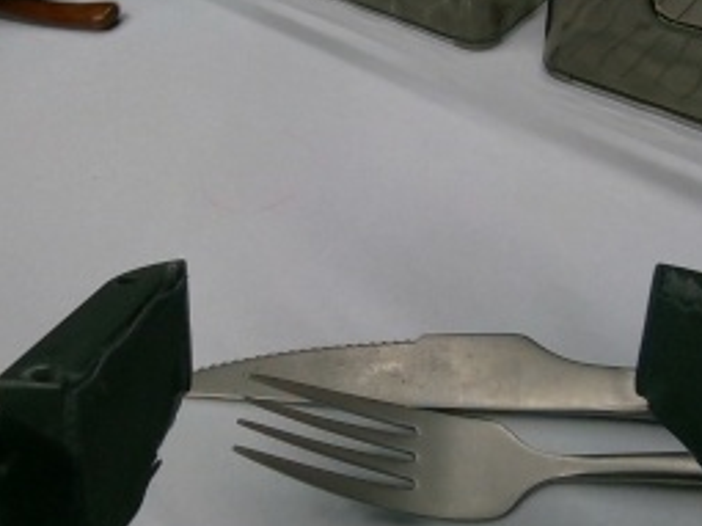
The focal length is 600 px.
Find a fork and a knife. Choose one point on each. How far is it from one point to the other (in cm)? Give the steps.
Fork: pixel (463, 469), depth ≈ 13.0 cm
Knife: pixel (455, 373), depth ≈ 14.4 cm
Offset across the image ≈ 1.8 cm
Depth offset = 14.4 − 13.0 = 1.4 cm
Straight-line distance = √(offset across the image² + depth offset²) = √(1.8² + 1.4²) = 2.3 cm
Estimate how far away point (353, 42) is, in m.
0.242
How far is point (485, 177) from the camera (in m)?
0.185
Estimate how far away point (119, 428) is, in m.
0.068
